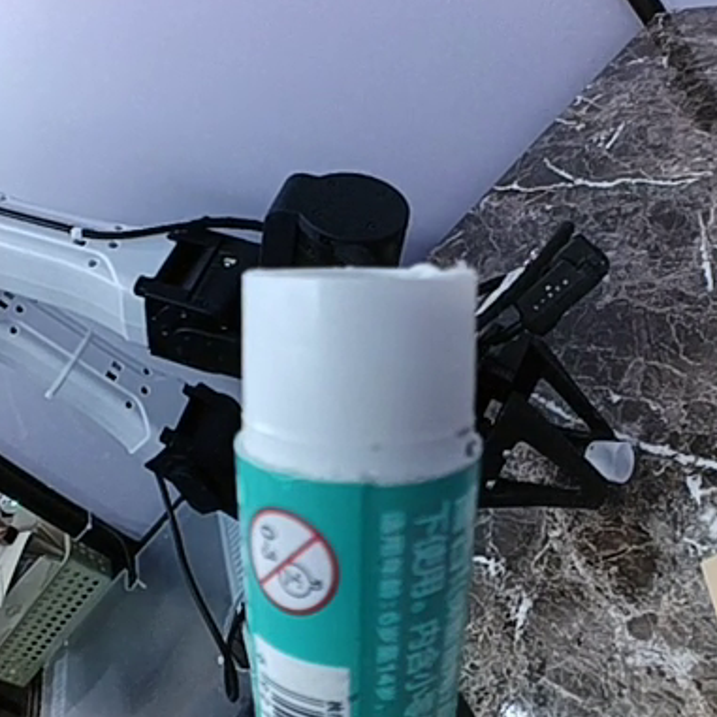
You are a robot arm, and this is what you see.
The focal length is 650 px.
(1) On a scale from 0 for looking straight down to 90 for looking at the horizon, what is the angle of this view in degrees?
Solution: 63°
